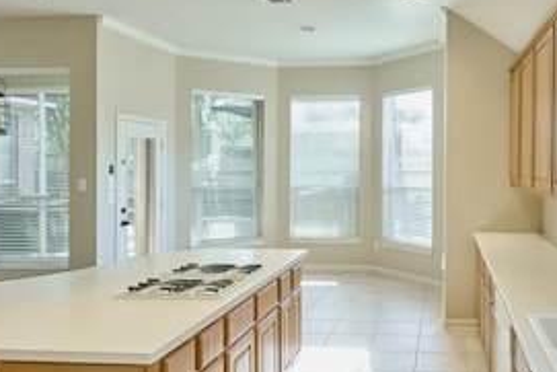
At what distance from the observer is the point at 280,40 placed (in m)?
6.39

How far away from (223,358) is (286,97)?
5.43 meters

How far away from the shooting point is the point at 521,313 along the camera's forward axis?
2226mm

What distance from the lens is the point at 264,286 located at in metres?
3.30

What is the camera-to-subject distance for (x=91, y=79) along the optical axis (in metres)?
5.73

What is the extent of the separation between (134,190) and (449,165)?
3455 mm

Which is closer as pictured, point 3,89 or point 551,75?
point 551,75

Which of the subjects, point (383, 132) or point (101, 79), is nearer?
point (101, 79)

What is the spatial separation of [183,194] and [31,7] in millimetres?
2715

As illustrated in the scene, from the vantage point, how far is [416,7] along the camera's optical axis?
4779 mm

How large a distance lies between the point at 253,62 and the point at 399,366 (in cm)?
479

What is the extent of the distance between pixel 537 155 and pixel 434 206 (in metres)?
3.07

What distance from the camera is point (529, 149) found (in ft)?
11.9

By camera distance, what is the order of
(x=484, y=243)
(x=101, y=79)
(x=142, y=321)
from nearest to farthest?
(x=142, y=321), (x=484, y=243), (x=101, y=79)

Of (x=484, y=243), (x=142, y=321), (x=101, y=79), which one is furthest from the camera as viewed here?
(x=101, y=79)

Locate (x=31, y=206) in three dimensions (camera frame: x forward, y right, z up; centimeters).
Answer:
(612, -230, -18)

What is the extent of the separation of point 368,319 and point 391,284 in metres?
1.44

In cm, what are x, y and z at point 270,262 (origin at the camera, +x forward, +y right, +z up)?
(374, -2, -49)

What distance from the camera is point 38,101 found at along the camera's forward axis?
6.09 metres

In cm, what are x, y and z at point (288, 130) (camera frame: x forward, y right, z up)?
(775, 21, 77)

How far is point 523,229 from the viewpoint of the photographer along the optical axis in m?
4.73

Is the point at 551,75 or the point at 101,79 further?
the point at 101,79

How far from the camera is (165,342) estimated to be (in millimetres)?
2181
